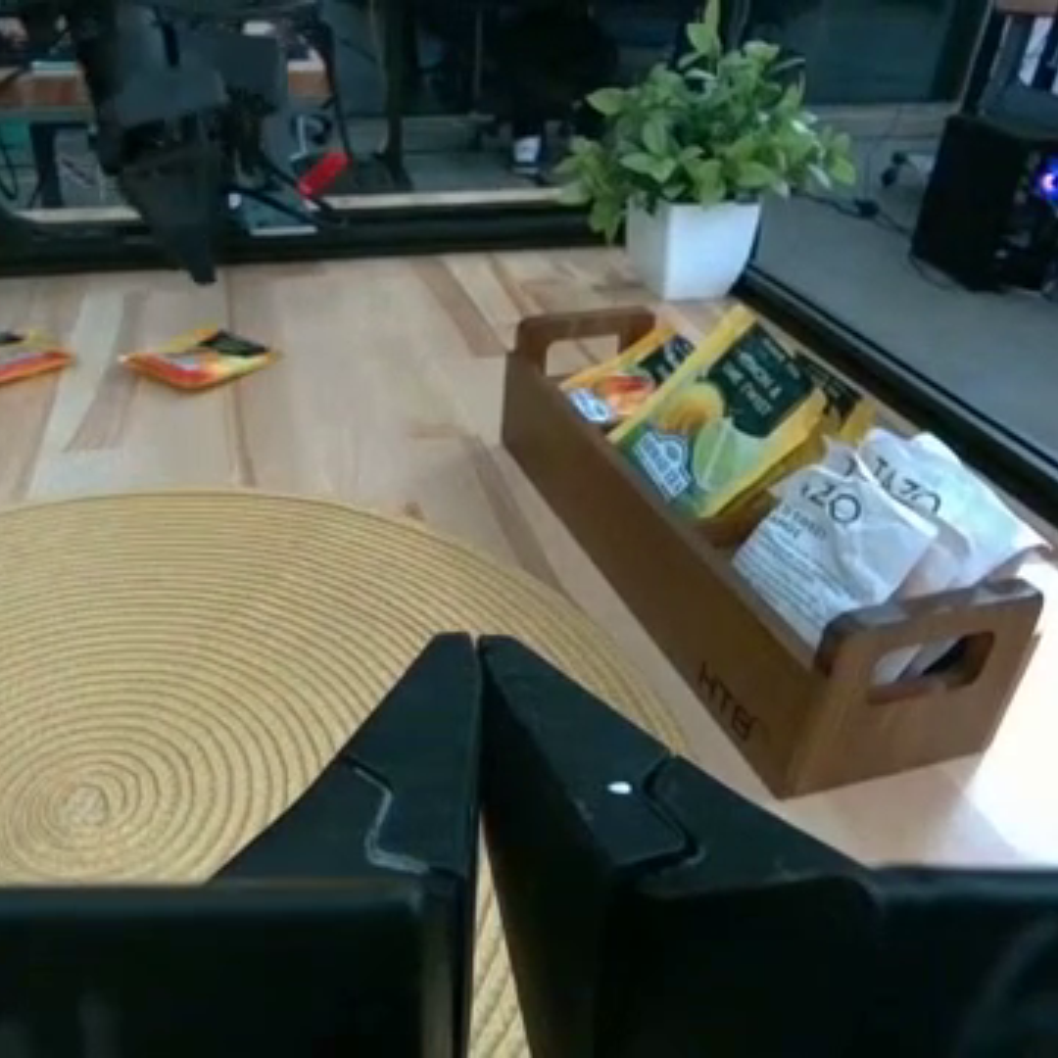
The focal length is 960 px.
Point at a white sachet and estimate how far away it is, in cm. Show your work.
Position in the image: (839, 542)
Edges: (779, 615), (876, 486)
Size in pixels = √((876 − 779)² + (615 − 486)²) = 161 px
Actual size ≈ 4.9 cm
Distance = focal length × actual size / size in pixels = 960 × 4.9 / 161 = 29.2 cm
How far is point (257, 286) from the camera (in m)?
0.687
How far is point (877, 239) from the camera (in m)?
3.800
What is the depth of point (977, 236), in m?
3.257
